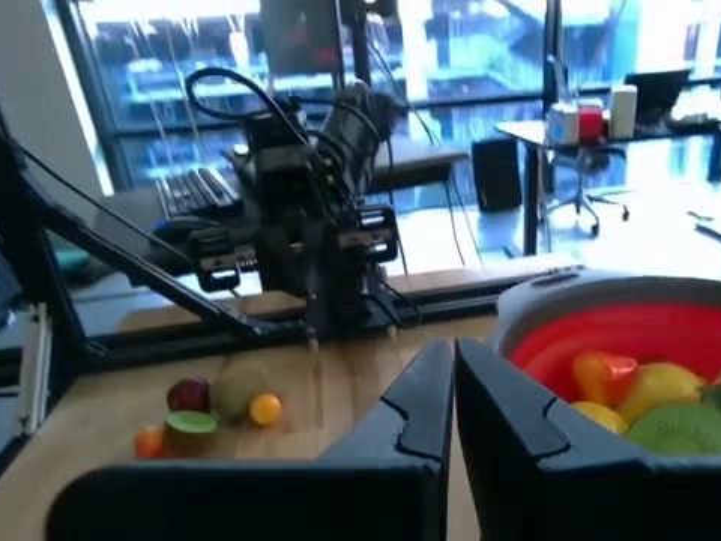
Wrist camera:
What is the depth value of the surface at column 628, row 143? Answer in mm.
I'd estimate 2142 mm.
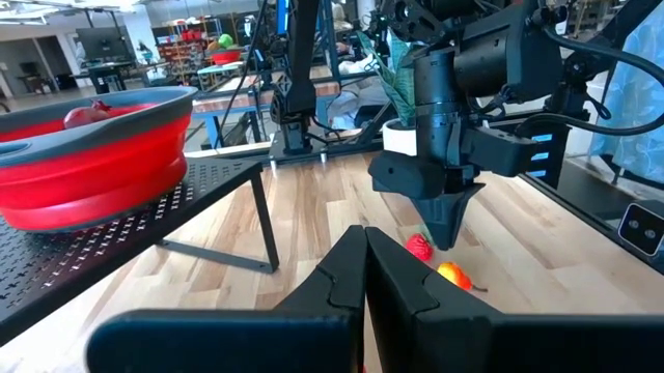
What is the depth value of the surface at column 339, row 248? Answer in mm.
I'd estimate 88 mm.
